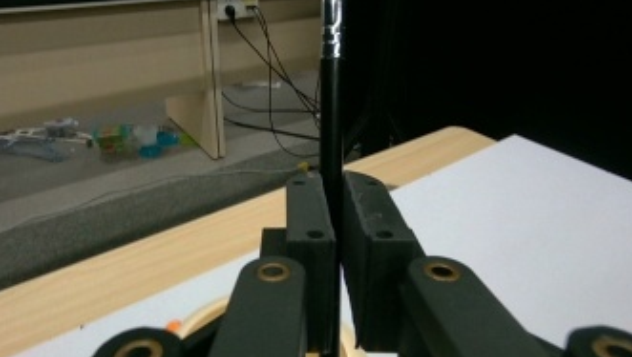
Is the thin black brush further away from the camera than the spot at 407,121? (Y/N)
N
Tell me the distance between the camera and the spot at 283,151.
191 centimetres
